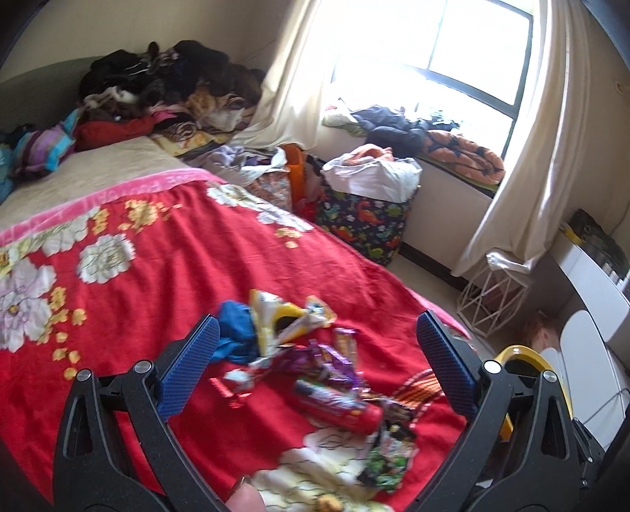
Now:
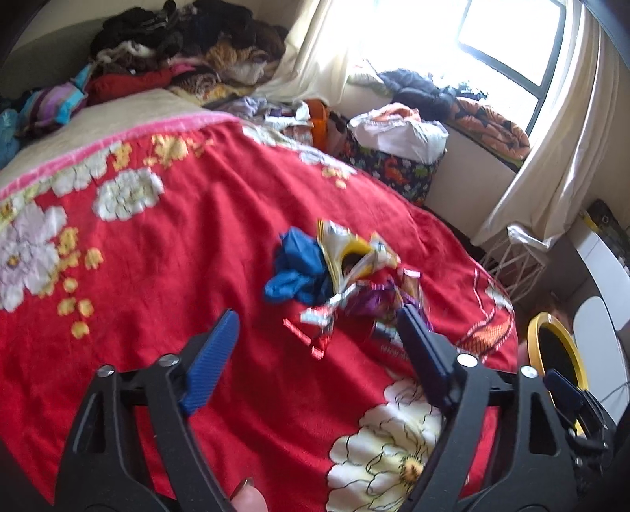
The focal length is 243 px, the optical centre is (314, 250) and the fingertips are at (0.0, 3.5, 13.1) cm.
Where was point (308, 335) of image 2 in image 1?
[232, 390]
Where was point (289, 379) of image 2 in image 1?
[220, 422]
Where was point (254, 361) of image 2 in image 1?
[194, 407]
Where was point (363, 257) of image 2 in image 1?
[295, 320]
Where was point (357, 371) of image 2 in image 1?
[276, 419]
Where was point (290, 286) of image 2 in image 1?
[221, 349]
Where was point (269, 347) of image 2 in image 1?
[206, 396]
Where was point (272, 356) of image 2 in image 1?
[207, 403]
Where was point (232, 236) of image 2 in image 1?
[184, 303]
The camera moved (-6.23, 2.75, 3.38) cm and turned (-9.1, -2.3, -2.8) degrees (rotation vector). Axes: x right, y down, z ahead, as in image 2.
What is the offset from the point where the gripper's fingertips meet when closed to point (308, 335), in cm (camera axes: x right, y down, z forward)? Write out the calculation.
Same point in image 1: (232, 390)
Lens distortion: too large to triangulate
Depth by eye ≈ 15.8 cm
Right of the camera ≈ -0.4 cm
Down from the camera ≈ 5.8 cm
From the fingertips = (right, down, depth) − fingertips = (-0.4, 5.8, 15.8) − (0.0, 3.5, 13.1) = (-0.4, 2.3, 2.7) cm
Between the fingers? no
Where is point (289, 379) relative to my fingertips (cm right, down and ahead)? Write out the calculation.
Same point in image 1: (220, 422)
Lens distortion: too large to triangulate
Depth by eye ≈ 14.4 cm
Right of the camera ≈ -1.7 cm
Down from the camera ≈ 8.5 cm
From the fingertips = (right, down, depth) − fingertips = (-1.7, 8.5, 14.4) − (0.0, 3.5, 13.1) = (-1.7, 5.0, 1.3) cm
Between the fingers? no
